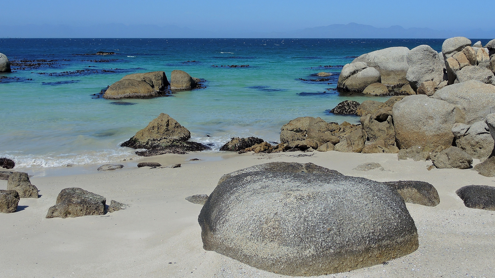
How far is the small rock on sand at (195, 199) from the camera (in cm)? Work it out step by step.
Edge pixels: (185, 198), (208, 197)
Actual size ≈ 31.1 cm
Size in pixels = sqrt((208 - 185)^2 + (198 - 197)^2) = 23 px
Focal length ≈ 410 px
Distance from the camera = focal length * actual size / size in pixels = 410 * 31.1 / 23 = 554.4 cm
